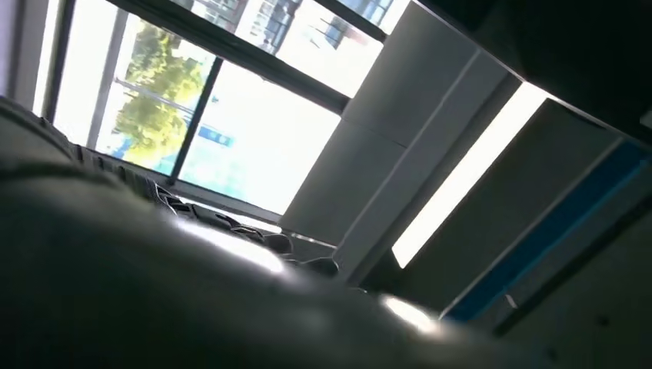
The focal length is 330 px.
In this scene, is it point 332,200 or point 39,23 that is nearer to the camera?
point 39,23

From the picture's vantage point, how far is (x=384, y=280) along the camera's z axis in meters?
2.573

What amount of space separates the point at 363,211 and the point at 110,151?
1.768m

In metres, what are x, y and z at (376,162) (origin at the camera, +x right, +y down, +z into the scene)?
(0.356, -0.181, 2.322)

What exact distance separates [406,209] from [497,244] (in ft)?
2.357

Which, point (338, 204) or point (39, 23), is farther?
point (338, 204)

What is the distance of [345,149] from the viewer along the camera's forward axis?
2.244m

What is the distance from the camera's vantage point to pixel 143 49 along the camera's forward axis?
6.341ft

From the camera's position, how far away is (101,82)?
6.489 feet

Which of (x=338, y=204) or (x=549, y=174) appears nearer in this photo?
(x=549, y=174)

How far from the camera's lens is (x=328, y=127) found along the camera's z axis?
229.9 centimetres

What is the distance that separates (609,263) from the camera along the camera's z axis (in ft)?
4.352

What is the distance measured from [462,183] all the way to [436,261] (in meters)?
0.876

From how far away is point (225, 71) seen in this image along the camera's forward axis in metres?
2.046

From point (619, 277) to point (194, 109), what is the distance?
2313mm

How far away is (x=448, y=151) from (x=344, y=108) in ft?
2.633

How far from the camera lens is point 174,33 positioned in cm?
188.6

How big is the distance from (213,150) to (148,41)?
73.4 cm

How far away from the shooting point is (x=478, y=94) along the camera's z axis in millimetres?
2186

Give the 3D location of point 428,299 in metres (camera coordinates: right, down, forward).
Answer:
(0.697, 0.750, 2.232)

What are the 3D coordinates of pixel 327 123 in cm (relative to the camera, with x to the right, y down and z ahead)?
(1.7, -44.9, 228.5)
